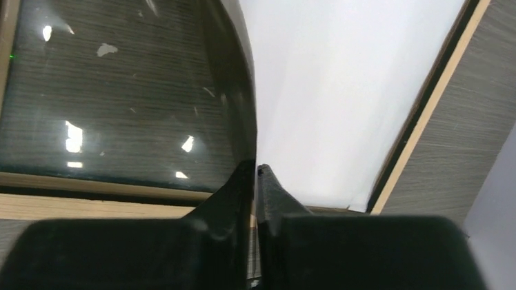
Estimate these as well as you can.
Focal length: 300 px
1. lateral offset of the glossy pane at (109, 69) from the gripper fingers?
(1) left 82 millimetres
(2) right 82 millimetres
(1)
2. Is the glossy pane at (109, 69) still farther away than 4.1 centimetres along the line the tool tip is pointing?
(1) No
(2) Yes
(2)
